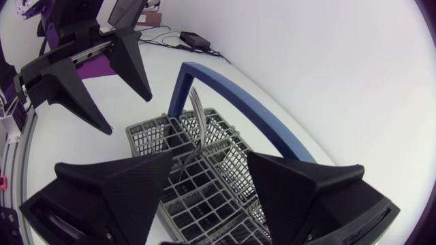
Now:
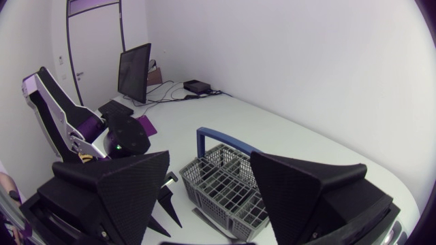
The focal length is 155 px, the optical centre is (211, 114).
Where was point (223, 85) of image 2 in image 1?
[223, 48]
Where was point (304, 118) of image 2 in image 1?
[305, 118]
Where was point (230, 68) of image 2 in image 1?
[240, 32]
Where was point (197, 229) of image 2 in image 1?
hidden
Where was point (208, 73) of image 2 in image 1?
[211, 30]
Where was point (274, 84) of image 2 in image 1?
[286, 67]
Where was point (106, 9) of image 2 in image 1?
out of view
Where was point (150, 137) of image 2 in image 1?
[117, 75]
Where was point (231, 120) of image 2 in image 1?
hidden
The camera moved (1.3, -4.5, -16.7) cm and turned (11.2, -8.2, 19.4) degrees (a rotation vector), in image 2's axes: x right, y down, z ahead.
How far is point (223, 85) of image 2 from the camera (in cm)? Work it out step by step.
Same point in image 1: (223, 48)
Lens distortion: too large to triangulate
Depth by eye ≈ 110.8 cm
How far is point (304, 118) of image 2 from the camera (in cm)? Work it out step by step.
Same point in image 1: (305, 118)
Lens distortion: too large to triangulate
Depth by eye ≈ 66.4 cm
